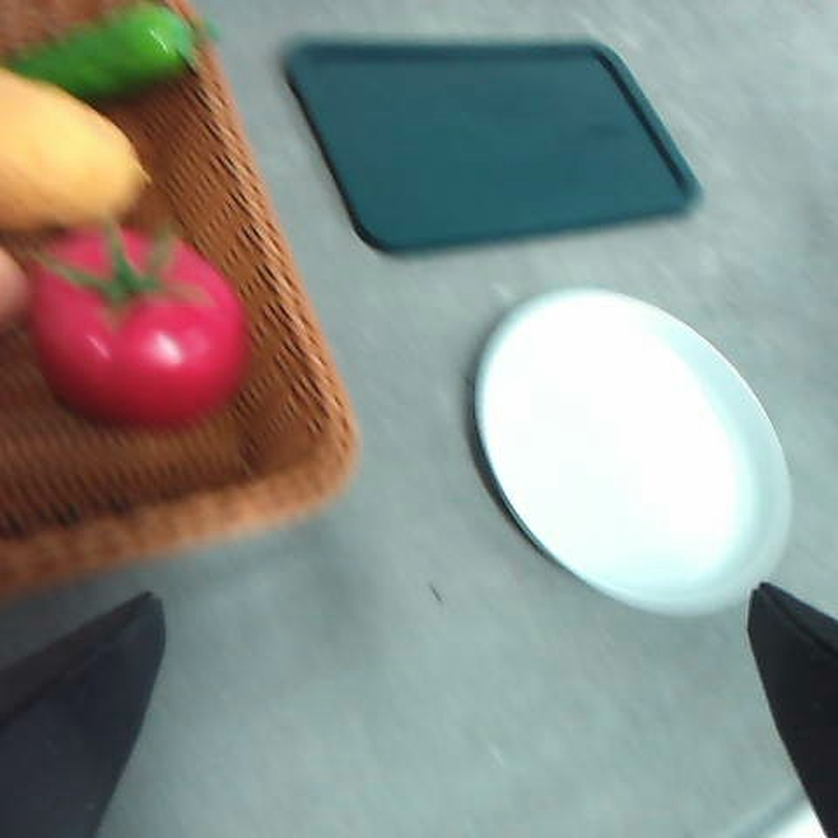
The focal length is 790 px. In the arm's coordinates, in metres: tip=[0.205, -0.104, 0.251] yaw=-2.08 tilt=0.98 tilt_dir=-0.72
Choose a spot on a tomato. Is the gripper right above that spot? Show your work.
Tomato: at (137, 330)
Spot straight below the gripper: (286, 817)
Offset right in the image ~ -0.083 m
Offset up in the image ~ 0.149 m
Image right, in the arm's axes = (cos(yaw), sin(yaw)) = (cos(-2.08), sin(-2.08)) = (-0.487, -0.873)
Image up, in the arm's axes = (-sin(yaw), cos(yaw)) = (0.873, -0.487)
Move = offset right * image right + offset up * image up = -0.083 * (-0.487, -0.873) + 0.149 * (0.873, -0.487) = (0.170, 0.000) m
Target = tip + move = (0.205, -0.104) + (0.170, 0.000) = (0.375, -0.104) m
Length of the move = sqrt(0.170**2 + 0.000**2) = 0.170 m
Lined up (within 0.02 m)? 0.170 >= 0.02, so no
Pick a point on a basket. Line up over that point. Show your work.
Basket: at (266, 439)
Spot straight below the gripper: (286, 817)
Offset right in the image ~ -0.030 m
Offset up in the image ~ 0.147 m
Image right, in the arm's axes = (cos(yaw), sin(yaw)) = (cos(-2.08), sin(-2.08)) = (-0.487, -0.873)
Image up, in the arm's axes = (-sin(yaw), cos(yaw)) = (0.873, -0.487)
Move = offset right * image right + offset up * image up = -0.030 * (-0.487, -0.873) + 0.147 * (0.873, -0.487) = (0.143, -0.045) m
Target = tip + move = (0.205, -0.104) + (0.143, -0.045) = (0.348, -0.149) m
Length of the move = sqrt(0.143**2 + (-0.045)**2) = 0.150 m
Lined up before the move (within 0.02 m)? 0.150 >= 0.02, so no
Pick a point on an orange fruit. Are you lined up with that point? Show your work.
Orange fruit: at (14, 149)
Spot straight below the gripper: (286, 817)
Offset right in the image ~ -0.148 m
Offset up in the image ~ 0.232 m
Image right, in the arm's axes = (cos(yaw), sin(yaw)) = (cos(-2.08), sin(-2.08)) = (-0.487, -0.873)
Image up, in the arm's axes = (-sin(yaw), cos(yaw)) = (0.873, -0.487)
Move = offset right * image right + offset up * image up = -0.148 * (-0.487, -0.873) + 0.232 * (0.873, -0.487) = (0.275, 0.016) m
Target = tip + move = (0.205, -0.104) + (0.275, 0.016) = (0.480, -0.088) m
Length of the move = sqrt(0.275**2 + 0.016**2) = 0.275 m
Lined up (within 0.02 m)? 0.275 >= 0.02, so no
